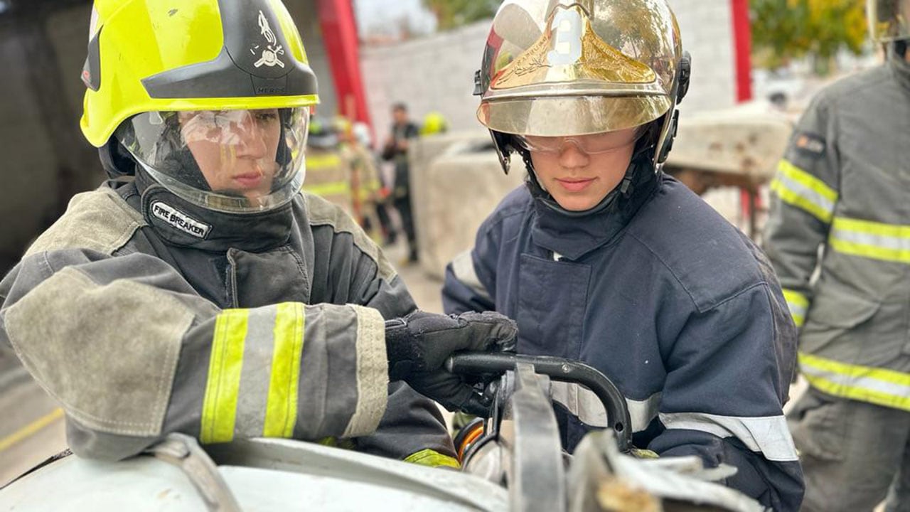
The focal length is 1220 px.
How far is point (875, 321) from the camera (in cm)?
214.7
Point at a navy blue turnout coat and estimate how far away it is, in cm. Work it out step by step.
Location: (650, 323)
Edges: (495, 210), (801, 470)
Size in pixels = sqrt((801 - 495)**2 + (470 - 210)**2) = 402 px
True size ~ 52.2 cm
Distance = focal length * true size / size in pixels = 1220 * 52.2 / 402 = 158.4 cm
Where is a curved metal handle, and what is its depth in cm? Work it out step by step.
Location: (555, 373)
Edges: (457, 353), (628, 408)
Size in pixels = sqrt((628 - 457)**2 + (408 - 353)**2) = 180 px
True size ~ 21.8 cm
Distance = focal length * true size / size in pixels = 1220 * 21.8 / 180 = 147.8 cm
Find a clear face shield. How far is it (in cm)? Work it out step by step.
Location: (222, 154)
Edges: (119, 139), (302, 163)
Size in pixels = sqrt((302 - 119)**2 + (163 - 139)**2) = 185 px
True size ~ 24.0 cm
Distance = focal length * true size / size in pixels = 1220 * 24.0 / 185 = 158.3 cm
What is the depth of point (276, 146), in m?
1.64
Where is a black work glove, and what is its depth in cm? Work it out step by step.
Location: (437, 345)
Edges: (389, 360), (515, 342)
Size in pixels = sqrt((515 - 389)**2 + (360 - 342)**2) = 127 px
True size ~ 15.6 cm
Distance = focal length * true size / size in pixels = 1220 * 15.6 / 127 = 149.9 cm
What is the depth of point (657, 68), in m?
1.61
